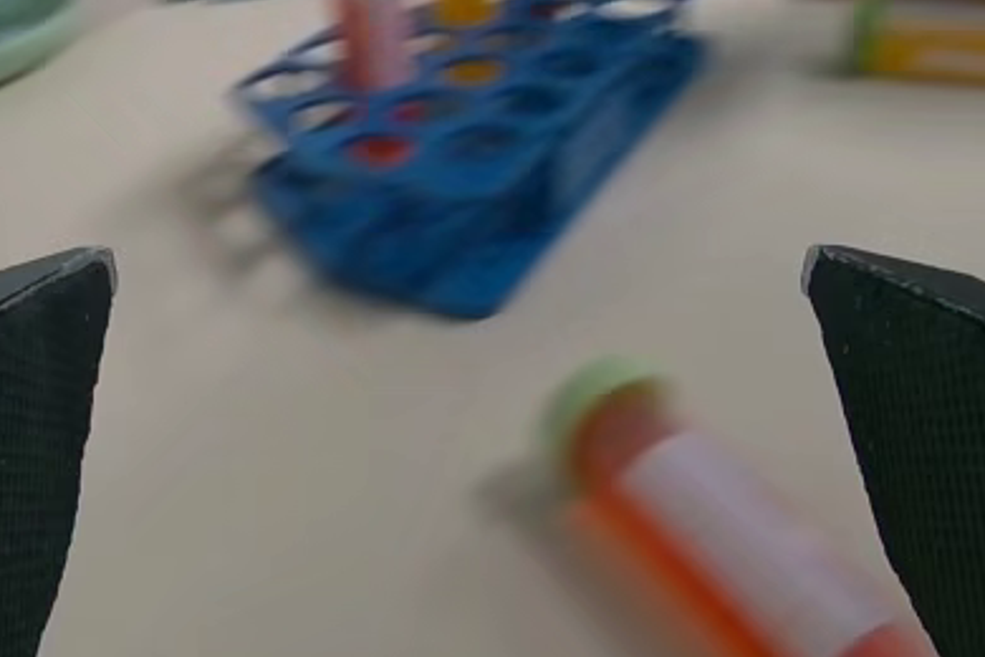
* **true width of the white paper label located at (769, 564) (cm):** 2.0
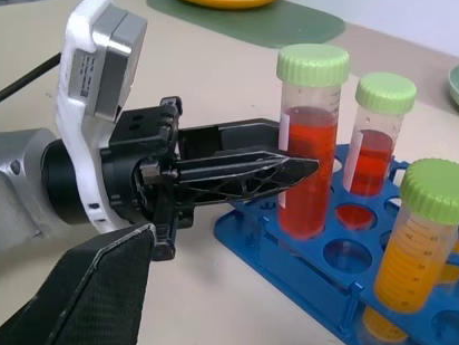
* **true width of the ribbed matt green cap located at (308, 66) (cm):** 3.3
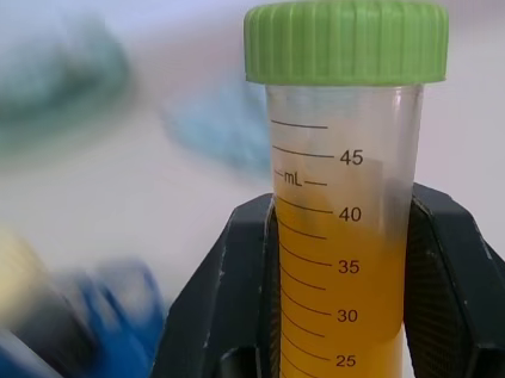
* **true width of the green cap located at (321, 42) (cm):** 1.2
